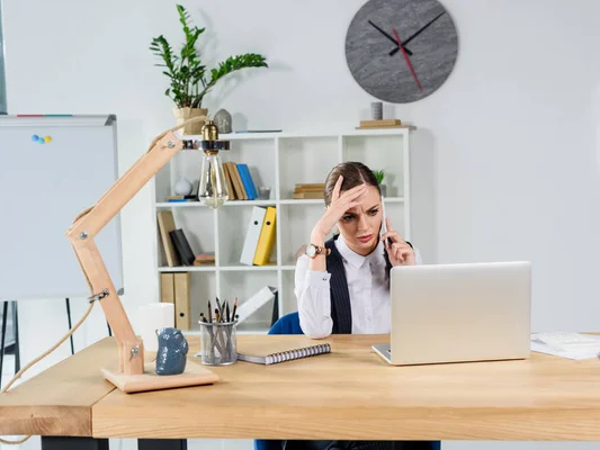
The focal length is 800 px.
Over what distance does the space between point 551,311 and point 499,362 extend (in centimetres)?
269

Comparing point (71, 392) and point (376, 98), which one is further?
point (376, 98)

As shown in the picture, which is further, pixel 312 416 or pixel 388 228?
pixel 388 228

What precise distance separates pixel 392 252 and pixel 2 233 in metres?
2.54

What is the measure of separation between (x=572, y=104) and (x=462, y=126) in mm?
630

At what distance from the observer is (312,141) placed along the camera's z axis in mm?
4701

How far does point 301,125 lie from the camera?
15.5ft

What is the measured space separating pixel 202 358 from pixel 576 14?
3.36 metres

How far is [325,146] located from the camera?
469 cm

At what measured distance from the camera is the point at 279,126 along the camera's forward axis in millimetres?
4725

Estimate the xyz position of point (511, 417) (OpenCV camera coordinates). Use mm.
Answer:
(440, 401, 1676)

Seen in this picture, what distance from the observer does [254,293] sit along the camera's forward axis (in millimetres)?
4805

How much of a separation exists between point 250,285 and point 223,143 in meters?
2.85

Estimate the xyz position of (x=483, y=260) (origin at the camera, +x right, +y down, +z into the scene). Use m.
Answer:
(1.06, 0.20, 4.65)

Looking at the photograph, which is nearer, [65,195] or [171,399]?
[171,399]

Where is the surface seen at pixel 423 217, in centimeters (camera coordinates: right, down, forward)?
(72, -4, 469)

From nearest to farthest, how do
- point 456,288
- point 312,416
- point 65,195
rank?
point 312,416 < point 456,288 < point 65,195

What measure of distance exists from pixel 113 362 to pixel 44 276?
2385mm

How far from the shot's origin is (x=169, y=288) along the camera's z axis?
4630 mm

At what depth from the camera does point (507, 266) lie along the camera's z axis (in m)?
2.09

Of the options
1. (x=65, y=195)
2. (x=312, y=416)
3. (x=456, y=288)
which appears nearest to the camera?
(x=312, y=416)

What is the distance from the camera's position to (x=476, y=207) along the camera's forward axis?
466 cm

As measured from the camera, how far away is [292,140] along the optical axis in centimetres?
469
